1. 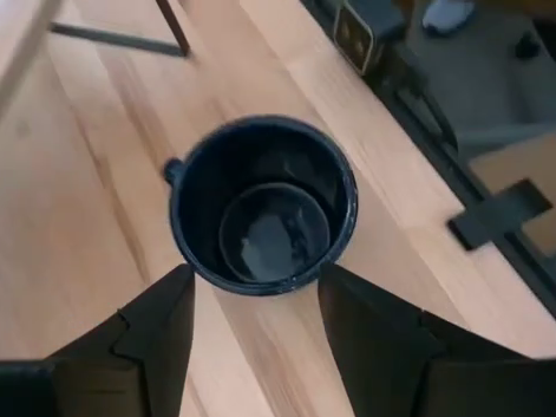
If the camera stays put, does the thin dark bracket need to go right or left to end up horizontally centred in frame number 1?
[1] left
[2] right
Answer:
2
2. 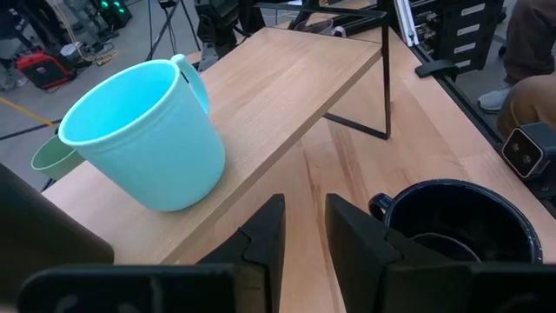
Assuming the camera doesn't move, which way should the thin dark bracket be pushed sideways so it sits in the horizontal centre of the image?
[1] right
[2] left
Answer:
2
